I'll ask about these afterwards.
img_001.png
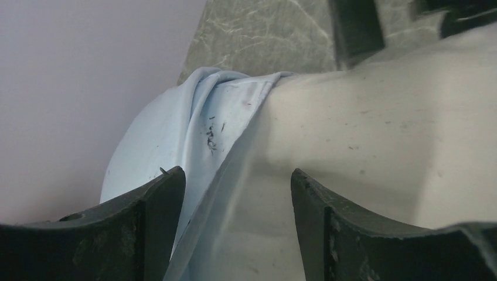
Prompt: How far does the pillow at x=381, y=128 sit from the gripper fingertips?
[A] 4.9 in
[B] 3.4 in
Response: [B] 3.4 in

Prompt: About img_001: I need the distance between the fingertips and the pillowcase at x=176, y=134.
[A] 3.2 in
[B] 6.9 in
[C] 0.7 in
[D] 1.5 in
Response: [A] 3.2 in

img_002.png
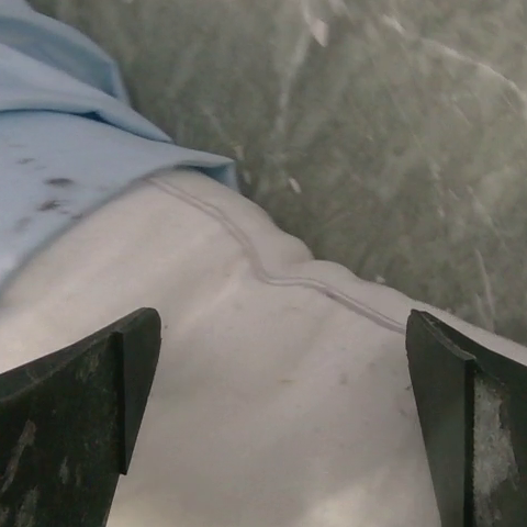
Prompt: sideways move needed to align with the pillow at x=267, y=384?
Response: left by 0.2 in

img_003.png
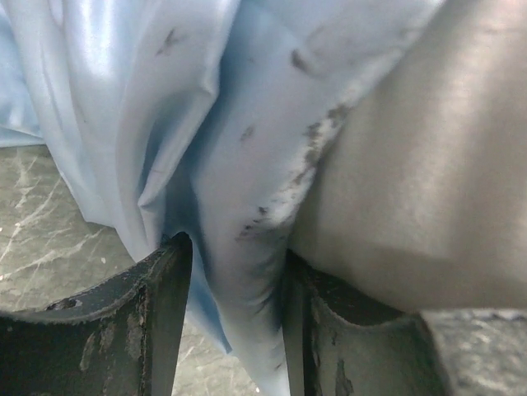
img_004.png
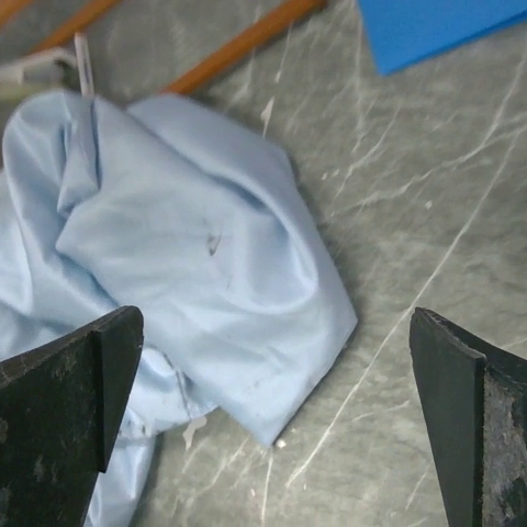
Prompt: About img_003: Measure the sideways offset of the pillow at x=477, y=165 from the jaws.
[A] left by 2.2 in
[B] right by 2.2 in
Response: [B] right by 2.2 in

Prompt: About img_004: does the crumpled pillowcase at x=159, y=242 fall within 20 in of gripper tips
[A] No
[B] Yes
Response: [B] Yes

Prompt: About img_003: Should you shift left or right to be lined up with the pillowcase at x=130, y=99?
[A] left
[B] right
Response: [A] left

